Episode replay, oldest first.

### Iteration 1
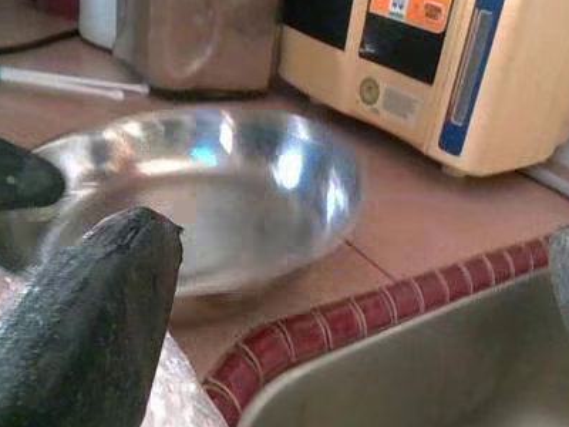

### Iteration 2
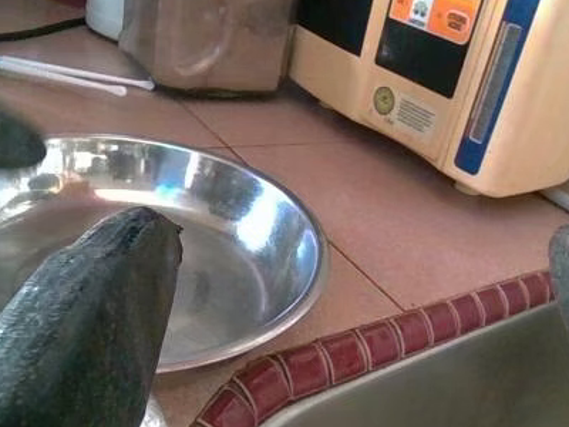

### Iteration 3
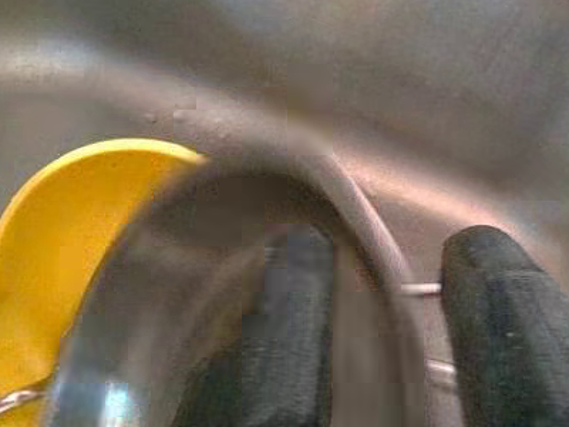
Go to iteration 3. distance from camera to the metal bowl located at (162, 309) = 18.5 cm
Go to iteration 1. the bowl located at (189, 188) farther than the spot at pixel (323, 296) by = 4.2 cm
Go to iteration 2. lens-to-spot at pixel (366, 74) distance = 38.7 cm
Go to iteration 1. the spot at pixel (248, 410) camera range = 20.6 cm
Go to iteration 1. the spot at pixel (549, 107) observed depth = 36.1 cm
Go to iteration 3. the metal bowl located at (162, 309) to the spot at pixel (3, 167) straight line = 13.8 cm
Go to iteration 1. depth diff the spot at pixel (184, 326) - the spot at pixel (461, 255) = -8.2 cm
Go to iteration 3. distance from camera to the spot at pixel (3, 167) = 27.4 cm
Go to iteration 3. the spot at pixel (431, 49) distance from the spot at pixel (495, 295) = 20.7 cm
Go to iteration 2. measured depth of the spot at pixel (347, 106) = 40.7 cm
